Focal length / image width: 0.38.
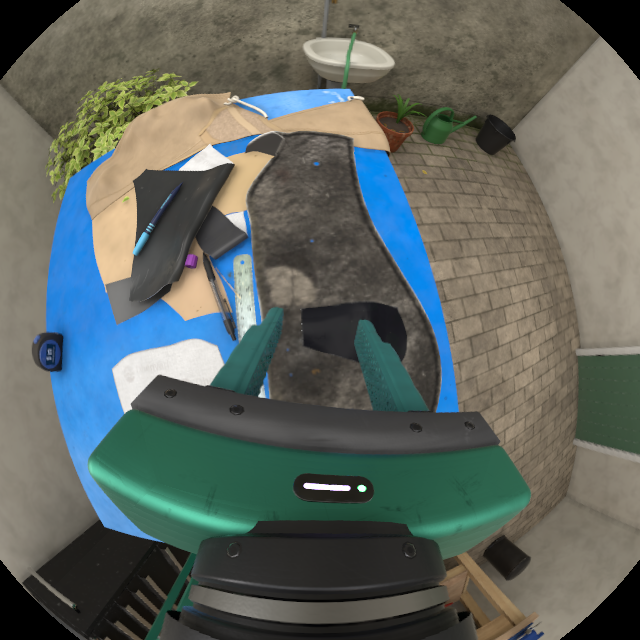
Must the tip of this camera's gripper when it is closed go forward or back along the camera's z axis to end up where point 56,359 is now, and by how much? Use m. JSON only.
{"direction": "forward", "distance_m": 0.040}

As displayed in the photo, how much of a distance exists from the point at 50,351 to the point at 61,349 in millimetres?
32

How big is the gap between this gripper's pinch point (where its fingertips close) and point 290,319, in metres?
0.10

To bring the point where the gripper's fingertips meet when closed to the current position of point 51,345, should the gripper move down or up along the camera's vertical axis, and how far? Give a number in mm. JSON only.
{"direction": "down", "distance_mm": 40}

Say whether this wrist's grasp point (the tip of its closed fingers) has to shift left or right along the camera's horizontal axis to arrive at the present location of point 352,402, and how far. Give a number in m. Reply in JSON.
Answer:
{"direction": "right", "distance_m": 0.042}

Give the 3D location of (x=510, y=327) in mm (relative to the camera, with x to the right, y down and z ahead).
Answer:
(1116, 44, 1104)

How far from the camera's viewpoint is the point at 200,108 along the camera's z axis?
297 mm

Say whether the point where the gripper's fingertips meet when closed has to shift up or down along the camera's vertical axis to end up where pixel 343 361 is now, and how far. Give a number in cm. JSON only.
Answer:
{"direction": "down", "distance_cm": 4.7}

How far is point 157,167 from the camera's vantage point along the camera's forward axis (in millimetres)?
314

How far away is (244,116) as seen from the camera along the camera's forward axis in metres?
0.33

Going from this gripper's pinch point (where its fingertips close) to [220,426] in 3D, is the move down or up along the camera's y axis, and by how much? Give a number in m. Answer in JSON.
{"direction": "down", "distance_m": 0.025}

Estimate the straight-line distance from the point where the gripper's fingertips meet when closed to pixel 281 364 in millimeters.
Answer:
112

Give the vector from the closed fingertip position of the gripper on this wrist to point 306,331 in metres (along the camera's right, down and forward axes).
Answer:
(-0.016, 0.008, 0.087)

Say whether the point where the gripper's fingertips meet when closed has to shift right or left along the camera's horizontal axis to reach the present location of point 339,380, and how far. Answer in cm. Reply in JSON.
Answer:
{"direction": "right", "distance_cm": 2.5}

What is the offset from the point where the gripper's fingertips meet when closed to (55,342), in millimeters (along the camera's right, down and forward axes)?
(-485, 36, 38)

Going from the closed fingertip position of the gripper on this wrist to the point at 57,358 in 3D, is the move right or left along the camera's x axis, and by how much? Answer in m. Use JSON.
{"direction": "left", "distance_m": 0.489}

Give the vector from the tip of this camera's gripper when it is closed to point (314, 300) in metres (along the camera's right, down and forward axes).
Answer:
(-0.007, -0.031, 0.099)

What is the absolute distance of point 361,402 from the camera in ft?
0.98

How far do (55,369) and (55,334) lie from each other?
0.07 m

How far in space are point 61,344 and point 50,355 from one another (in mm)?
36
